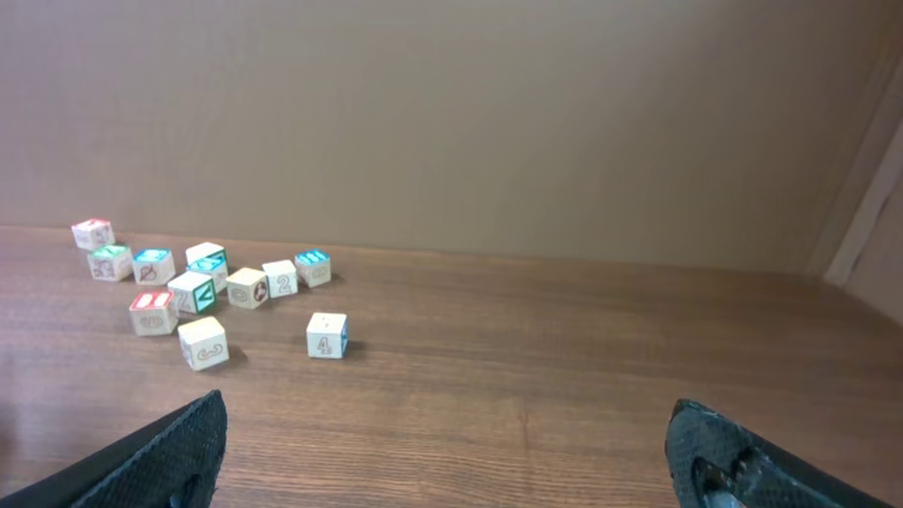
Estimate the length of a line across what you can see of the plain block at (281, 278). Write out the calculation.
Physical size ≈ 3.9 cm
Endpoints: (278, 261), (284, 295)
Size in pixels = √((284 − 278)² + (295 − 261)²) = 35 px
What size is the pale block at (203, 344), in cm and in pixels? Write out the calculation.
Physical size ≈ 4.0 cm
Endpoints: (198, 321), (209, 366)
Size in pixels = √((209 − 198)² + (366 − 321)²) = 46 px
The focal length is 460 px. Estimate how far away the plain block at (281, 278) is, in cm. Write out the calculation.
Distance from the camera = focal length × physical size / size in pixels = 460 × 3.9 / 35 = 51.3 cm
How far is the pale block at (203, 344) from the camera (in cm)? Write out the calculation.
Distance from the camera = focal length × physical size / size in pixels = 460 × 4.0 / 46 = 40.0 cm
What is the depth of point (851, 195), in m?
0.605
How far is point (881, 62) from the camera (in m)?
0.539
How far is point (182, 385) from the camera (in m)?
0.365
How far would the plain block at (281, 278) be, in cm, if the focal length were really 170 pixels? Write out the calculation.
Distance from the camera = focal length × physical size / size in pixels = 170 × 3.9 / 35 = 18.9 cm
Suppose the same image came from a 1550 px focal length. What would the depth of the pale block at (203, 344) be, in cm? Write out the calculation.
Distance from the camera = focal length × physical size / size in pixels = 1550 × 4.0 / 46 = 134.8 cm
